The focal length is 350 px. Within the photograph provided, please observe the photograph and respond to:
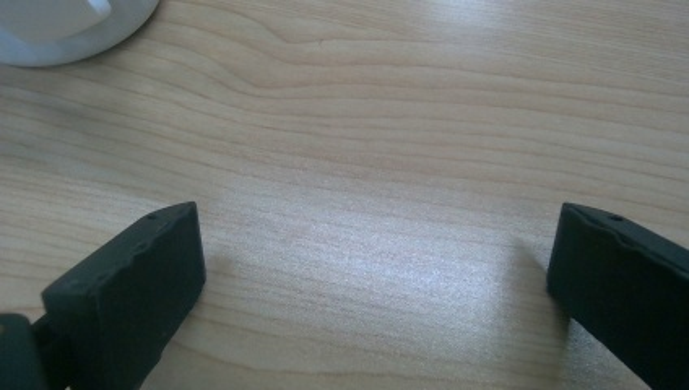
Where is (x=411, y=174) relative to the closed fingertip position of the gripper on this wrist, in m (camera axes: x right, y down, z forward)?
(0.013, -0.013, 0.001)

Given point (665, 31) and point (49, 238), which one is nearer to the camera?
point (49, 238)

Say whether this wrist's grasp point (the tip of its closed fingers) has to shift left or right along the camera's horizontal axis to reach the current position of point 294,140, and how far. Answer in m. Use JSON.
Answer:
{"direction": "left", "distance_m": 0.025}

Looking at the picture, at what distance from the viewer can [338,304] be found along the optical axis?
0.096 m

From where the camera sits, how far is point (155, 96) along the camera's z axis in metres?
0.127

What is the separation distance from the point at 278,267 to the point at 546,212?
0.270 ft

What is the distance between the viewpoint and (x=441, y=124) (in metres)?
0.122

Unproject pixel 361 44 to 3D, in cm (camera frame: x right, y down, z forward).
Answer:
(0.7, -5.9, 13.9)

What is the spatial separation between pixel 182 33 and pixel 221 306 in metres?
0.111

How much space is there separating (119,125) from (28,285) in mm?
55

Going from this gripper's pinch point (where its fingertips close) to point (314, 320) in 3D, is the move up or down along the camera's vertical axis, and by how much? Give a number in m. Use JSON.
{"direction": "down", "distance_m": 0.027}

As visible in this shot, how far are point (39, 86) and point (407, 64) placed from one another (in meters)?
0.136

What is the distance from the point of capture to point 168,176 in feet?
0.369

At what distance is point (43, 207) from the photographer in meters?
0.108

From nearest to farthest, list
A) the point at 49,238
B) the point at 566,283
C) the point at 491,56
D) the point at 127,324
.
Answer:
the point at 127,324 < the point at 566,283 < the point at 49,238 < the point at 491,56

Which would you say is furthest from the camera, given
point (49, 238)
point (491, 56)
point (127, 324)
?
point (491, 56)

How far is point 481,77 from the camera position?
13.1 cm

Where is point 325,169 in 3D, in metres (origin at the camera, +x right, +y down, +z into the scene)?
(-0.006, -0.008, 0.114)

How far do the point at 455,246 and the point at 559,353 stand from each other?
37mm

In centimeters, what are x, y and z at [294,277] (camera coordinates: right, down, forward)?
(-1.4, 2.3, 9.9)

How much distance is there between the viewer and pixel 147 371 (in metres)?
0.064

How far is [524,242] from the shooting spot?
0.339 feet

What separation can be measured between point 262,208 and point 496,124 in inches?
3.31

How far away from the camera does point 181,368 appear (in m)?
0.089

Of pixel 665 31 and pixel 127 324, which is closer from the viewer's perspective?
pixel 127 324

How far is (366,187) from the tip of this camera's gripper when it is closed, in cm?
0.9
